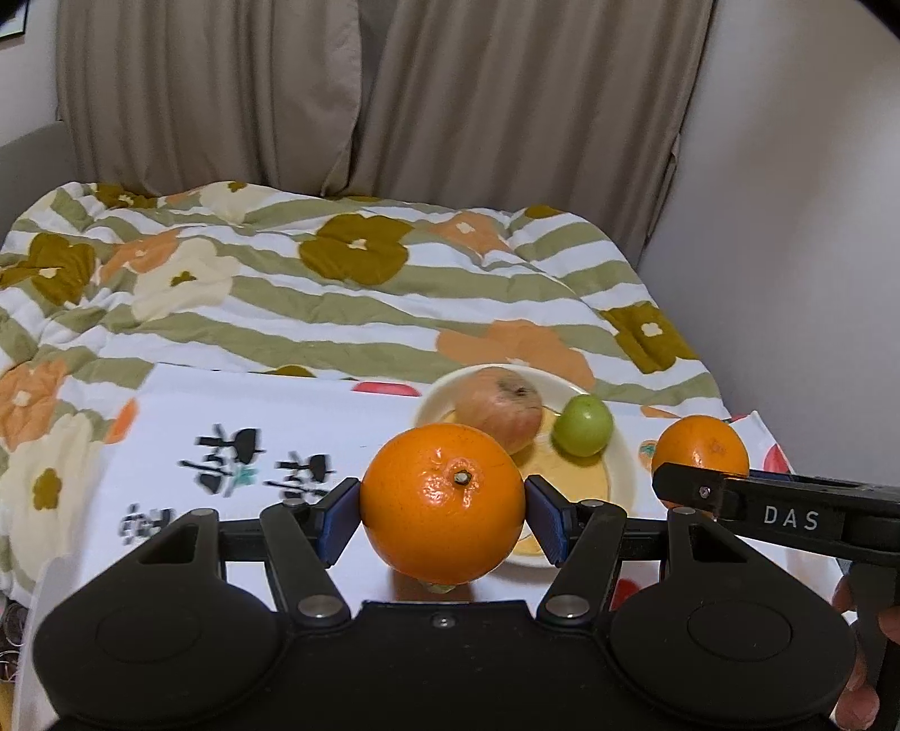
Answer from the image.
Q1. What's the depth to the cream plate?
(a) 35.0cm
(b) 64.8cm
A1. a

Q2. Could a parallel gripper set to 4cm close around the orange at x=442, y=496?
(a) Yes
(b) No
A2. b

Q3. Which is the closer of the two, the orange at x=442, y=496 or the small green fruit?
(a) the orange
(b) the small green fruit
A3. a

